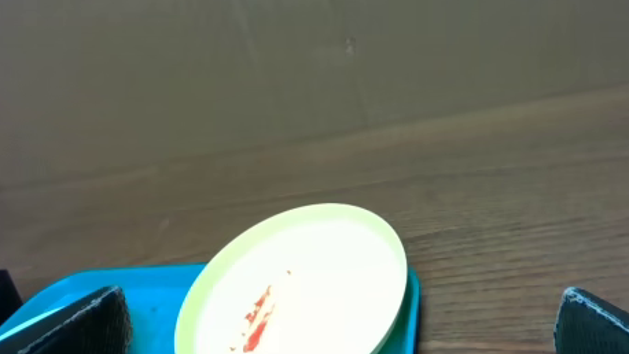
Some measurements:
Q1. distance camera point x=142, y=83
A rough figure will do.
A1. 29 in.

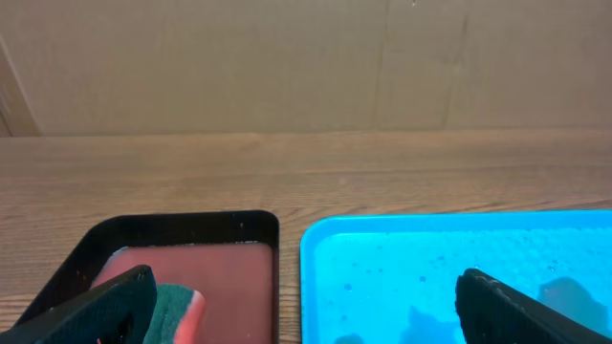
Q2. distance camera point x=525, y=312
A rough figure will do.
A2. 3 in.

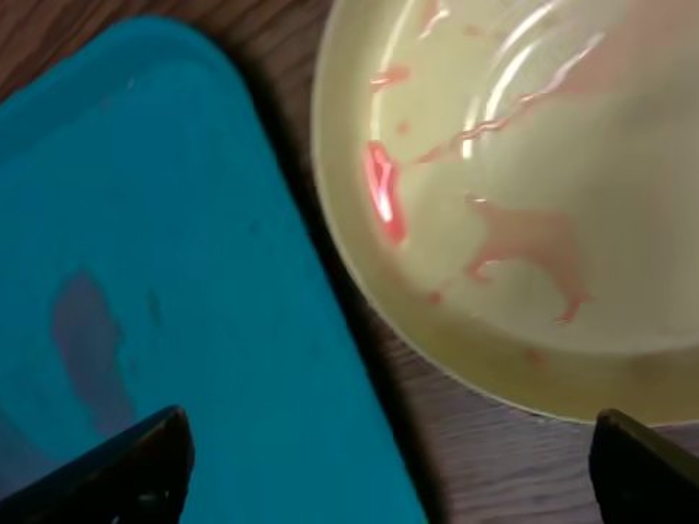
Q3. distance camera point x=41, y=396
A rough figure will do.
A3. 12 in.

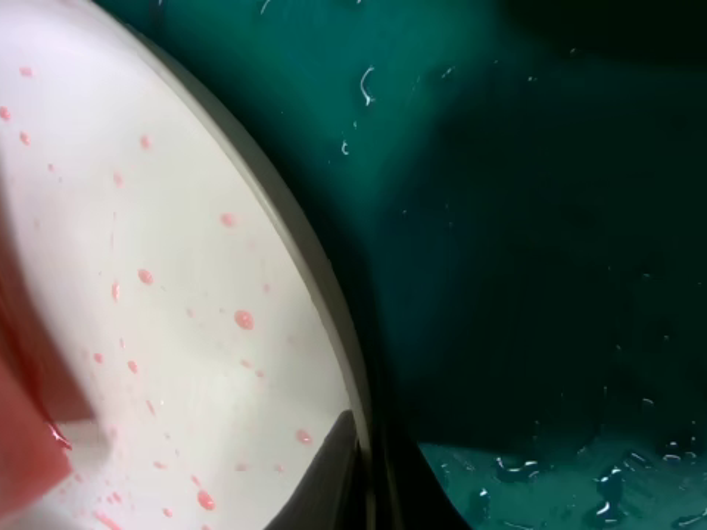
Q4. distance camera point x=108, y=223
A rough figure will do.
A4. 5 in.

